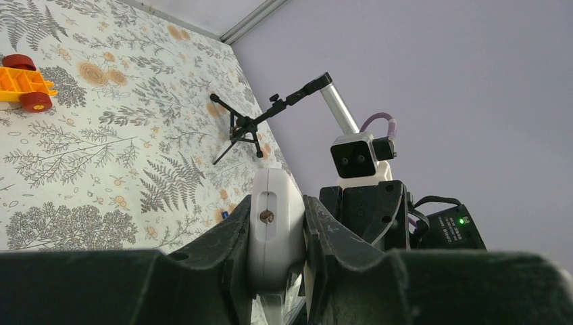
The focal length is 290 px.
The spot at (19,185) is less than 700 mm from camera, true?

Yes.

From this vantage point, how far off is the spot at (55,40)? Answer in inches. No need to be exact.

Looks like 16 in.

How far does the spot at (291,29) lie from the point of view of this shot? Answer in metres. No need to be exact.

The depth is 0.84 m.

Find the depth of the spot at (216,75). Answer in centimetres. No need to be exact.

Around 75 cm.

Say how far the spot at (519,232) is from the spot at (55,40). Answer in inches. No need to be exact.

Around 40 in, point to point.

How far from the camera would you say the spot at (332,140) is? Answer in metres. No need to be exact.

The depth is 0.84 m.

